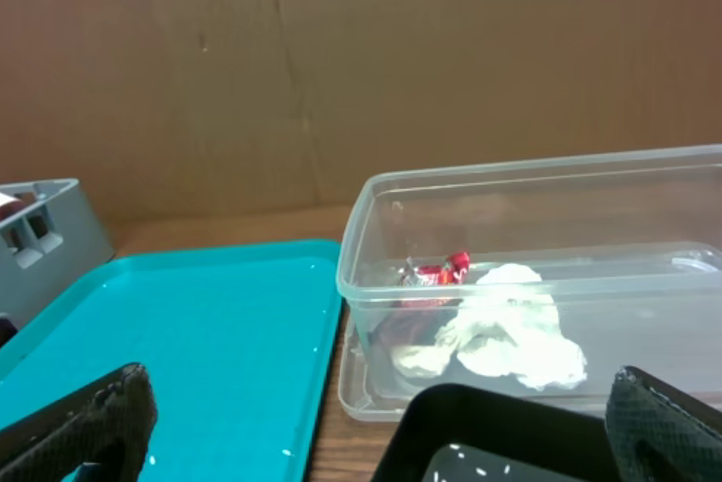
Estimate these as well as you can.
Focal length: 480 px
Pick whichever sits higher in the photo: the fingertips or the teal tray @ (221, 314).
The teal tray @ (221, 314).
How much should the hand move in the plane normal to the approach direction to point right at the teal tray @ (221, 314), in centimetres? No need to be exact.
Left: 15 centimetres, then down: 20 centimetres.
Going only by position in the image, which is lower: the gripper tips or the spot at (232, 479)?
The spot at (232, 479).
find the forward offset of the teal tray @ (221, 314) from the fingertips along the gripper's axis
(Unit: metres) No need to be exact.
0.30 metres.
